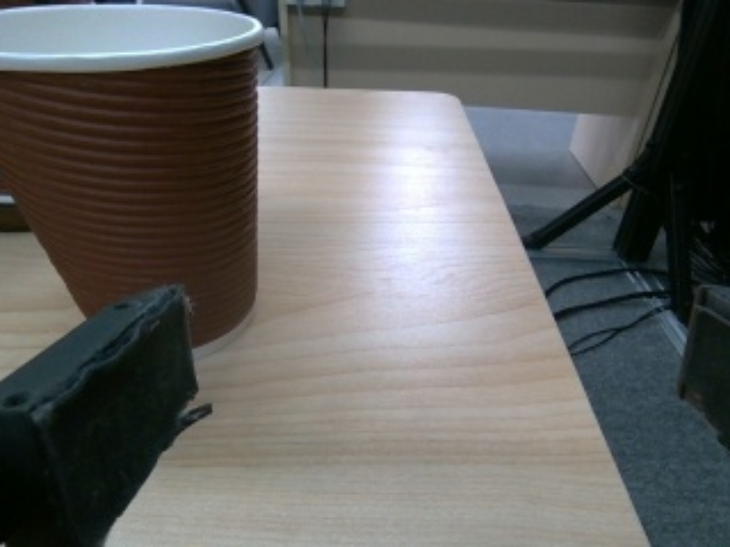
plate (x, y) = No plate in view.
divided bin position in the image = Can't see any divided bin.
